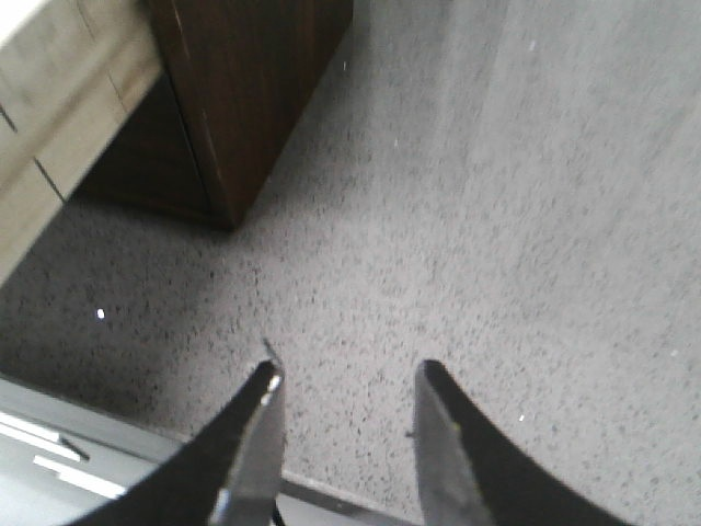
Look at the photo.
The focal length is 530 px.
Query: distance from camera to the spot at [682, 399] in centimeters?
Result: That's 27.7 cm.
Query: What is the Euclidean distance between the spot at [359, 190] and the spot at [549, 276] in centimeters?
Result: Somewhere around 13.2 cm.
Query: What is the distance between the camera and the spot at [348, 210] in centimeters?
Result: Roughly 35.1 cm from the viewpoint.
Query: How far from the spot at [682, 399] is the spot at [378, 287] in centimeters?
Result: Best guess: 16.8 cm.
